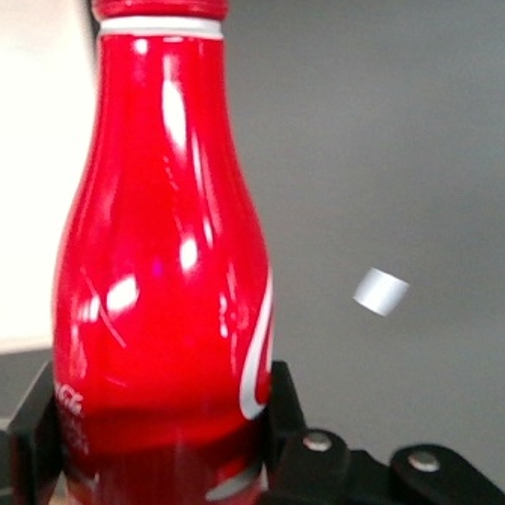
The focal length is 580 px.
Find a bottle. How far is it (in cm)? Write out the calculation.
Location: (163, 281)
Endpoints: (62, 238), (263, 238)
Apparent size = 263 - 62 = 201 px
Physical size: about 4.2 cm
Depth = focal length * physical size / apparent size = 580 * 4.2 / 201 = 12.1 cm
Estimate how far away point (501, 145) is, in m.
0.397
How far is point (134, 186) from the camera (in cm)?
11.3
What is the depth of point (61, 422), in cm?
12.9
